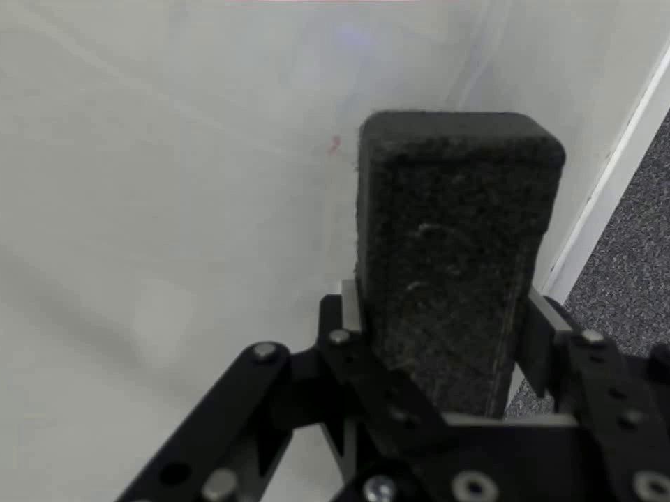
Distance from the spot at (x=658, y=201) to the black block @ (x=452, y=236)?
[a] 1.24 metres [b] 3.86 metres [c] 2.19 metres [d] 6.83 metres
[a]
Which one is more in the foreground, the black block @ (x=452, y=236) or the spot at (x=275, y=259)?
[a] the black block @ (x=452, y=236) [b] the spot at (x=275, y=259)
[a]
Check if the spot at (x=658, y=201) is closer to camera than the spot at (x=495, y=275).
[a] No [b] Yes
[a]
Estimate depth: the spot at (x=621, y=70).
[a] 0.17 metres [b] 0.38 metres [c] 0.83 metres
[a]
The spot at (x=277, y=168) closer than the spot at (x=601, y=303)?
[a] No [b] Yes
[b]
Between the spot at (x=621, y=70) and the spot at (x=601, y=303), what's the distance?
[a] 0.63 metres [b] 1.20 metres
[b]
